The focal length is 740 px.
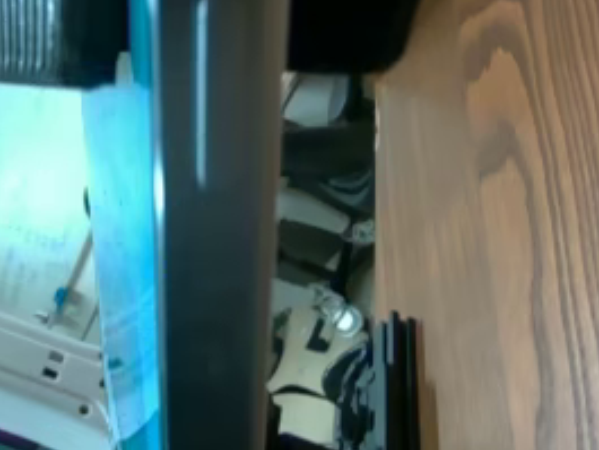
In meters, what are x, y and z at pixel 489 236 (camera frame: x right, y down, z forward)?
(0.121, 0.008, 0.499)

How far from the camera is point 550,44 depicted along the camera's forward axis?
52.8 centimetres

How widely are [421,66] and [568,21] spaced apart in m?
0.234

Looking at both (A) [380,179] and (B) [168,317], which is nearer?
(B) [168,317]

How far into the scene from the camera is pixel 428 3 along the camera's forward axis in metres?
0.806

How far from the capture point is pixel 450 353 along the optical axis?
1.578ft

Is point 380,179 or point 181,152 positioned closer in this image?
point 181,152

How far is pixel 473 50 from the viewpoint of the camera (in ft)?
2.102

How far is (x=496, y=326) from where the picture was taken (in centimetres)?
44.9

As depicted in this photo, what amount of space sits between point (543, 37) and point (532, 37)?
0.062ft

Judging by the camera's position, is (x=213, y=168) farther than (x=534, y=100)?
No

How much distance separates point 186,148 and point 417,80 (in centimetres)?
71.3

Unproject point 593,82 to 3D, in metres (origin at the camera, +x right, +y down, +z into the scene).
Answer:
(0.170, -0.083, 0.459)

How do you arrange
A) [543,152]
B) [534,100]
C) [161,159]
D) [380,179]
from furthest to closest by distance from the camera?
[380,179] > [534,100] > [543,152] > [161,159]

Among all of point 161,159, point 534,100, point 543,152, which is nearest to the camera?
point 161,159

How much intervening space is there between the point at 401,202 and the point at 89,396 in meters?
0.363

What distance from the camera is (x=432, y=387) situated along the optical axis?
0.485 meters

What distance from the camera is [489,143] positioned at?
54.8cm

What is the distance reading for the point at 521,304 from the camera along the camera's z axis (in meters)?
0.434

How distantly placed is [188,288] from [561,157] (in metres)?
0.437

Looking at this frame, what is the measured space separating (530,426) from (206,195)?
14.51 inches

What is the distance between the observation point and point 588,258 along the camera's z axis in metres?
0.398

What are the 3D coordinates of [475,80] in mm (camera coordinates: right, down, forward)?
(139, -116, 617)
